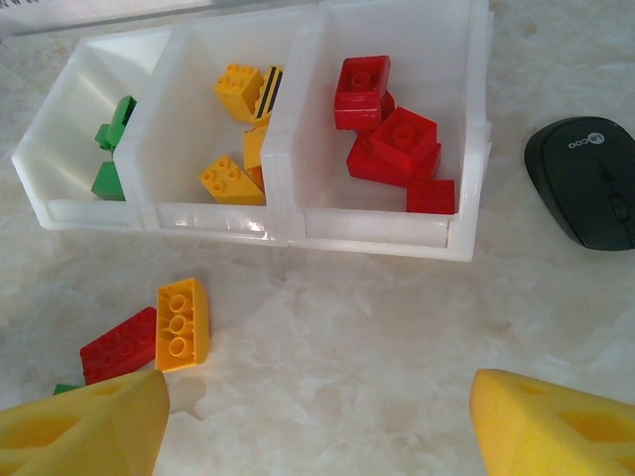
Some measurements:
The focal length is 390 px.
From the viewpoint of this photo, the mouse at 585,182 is 23.4 centimetres away.
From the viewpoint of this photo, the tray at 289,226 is 26.2 centimetres away.
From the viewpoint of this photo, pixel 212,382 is 27.4 centimetres away.
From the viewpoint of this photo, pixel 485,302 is 24.7 centimetres away.
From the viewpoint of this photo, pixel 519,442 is 7.4 centimetres away.
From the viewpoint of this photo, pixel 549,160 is 24.6 centimetres away.
